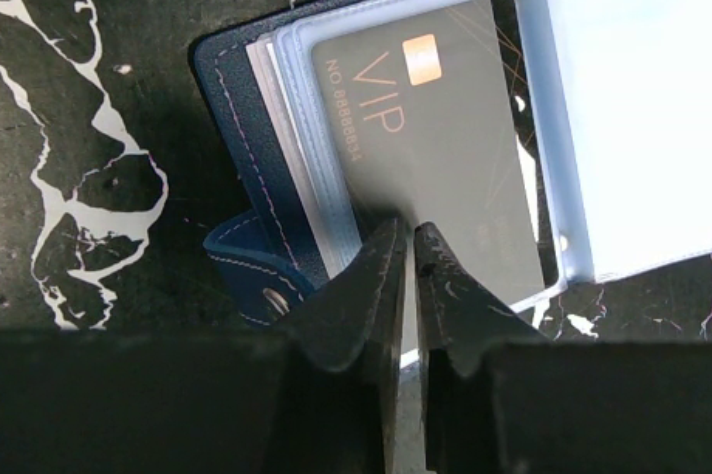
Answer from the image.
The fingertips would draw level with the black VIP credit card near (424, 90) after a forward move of 1.0 inches.
